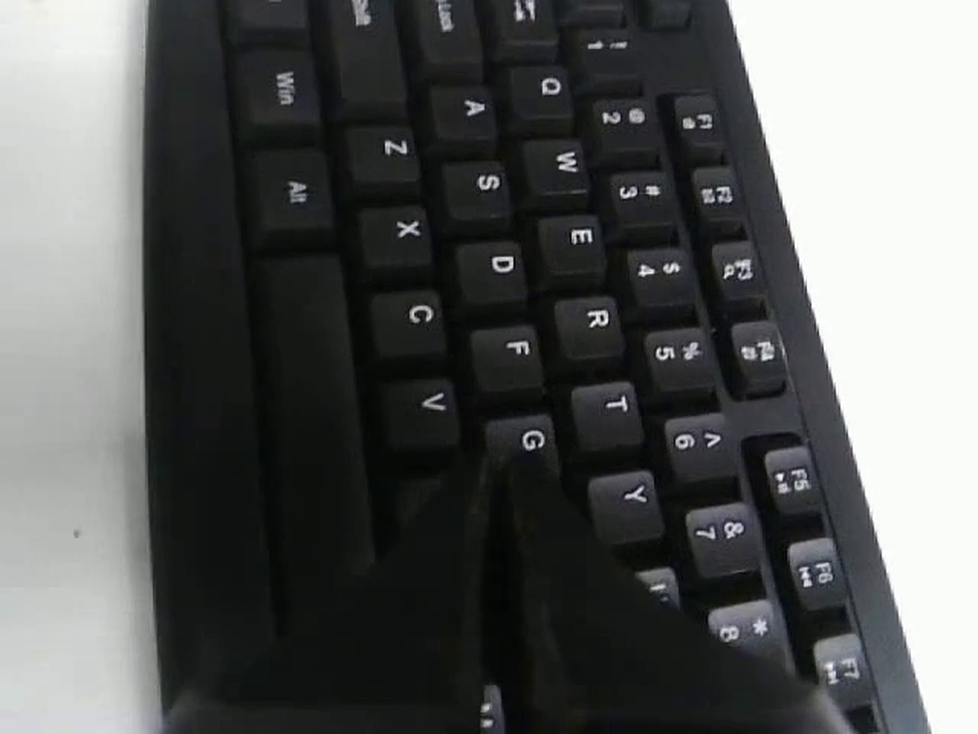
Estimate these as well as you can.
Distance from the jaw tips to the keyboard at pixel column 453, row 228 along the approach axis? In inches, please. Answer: 2.3 inches.
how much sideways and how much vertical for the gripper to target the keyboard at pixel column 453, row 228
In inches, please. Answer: 0.3 inches left, 1.5 inches up.
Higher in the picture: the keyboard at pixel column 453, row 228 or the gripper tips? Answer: The keyboard at pixel column 453, row 228.
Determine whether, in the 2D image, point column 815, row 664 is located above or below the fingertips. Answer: Below.
